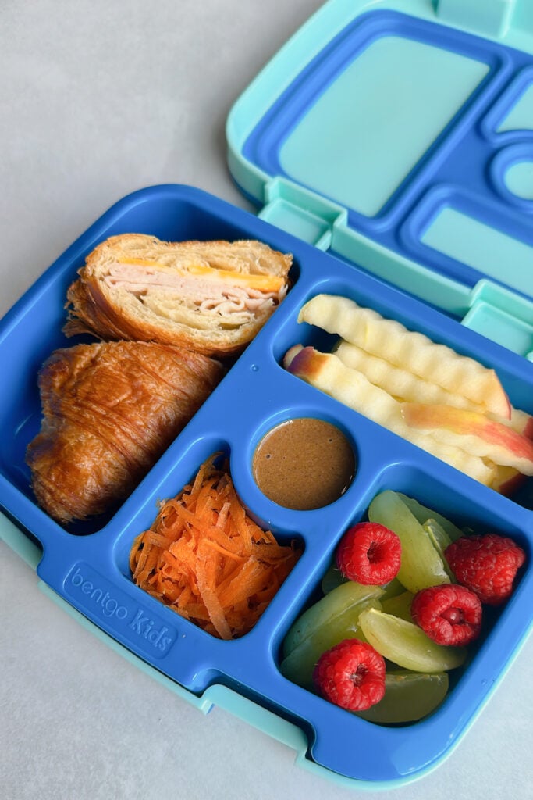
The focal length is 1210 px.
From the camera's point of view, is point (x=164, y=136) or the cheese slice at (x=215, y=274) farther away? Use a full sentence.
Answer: In terms of distance to the camera, between the cheese slice at (x=215, y=274) and point (x=164, y=136) the larger belongs to point (x=164, y=136).
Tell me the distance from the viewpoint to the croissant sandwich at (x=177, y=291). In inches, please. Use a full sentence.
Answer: The picture puts the croissant sandwich at (x=177, y=291) at a depth of 19.8 inches.
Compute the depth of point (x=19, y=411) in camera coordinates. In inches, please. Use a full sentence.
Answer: Point (x=19, y=411) lies at roughly 20.1 inches from the camera.
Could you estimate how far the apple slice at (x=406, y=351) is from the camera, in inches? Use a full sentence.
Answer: The picture puts the apple slice at (x=406, y=351) at a depth of 18.8 inches.
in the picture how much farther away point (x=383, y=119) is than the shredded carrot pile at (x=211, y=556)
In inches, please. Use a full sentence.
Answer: How much farther point (x=383, y=119) is than the shredded carrot pile at (x=211, y=556) from the camera: 4.7 inches.
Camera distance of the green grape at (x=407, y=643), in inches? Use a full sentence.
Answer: The camera sees the green grape at (x=407, y=643) at a depth of 16.8 inches.
